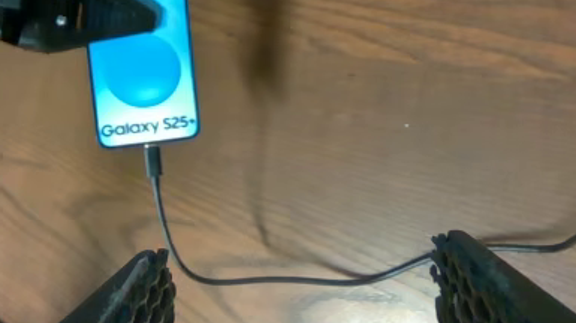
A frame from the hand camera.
the phone forward offset from fingertips along the gripper's axis (inches) = 10.4
the phone left or right of hand = left
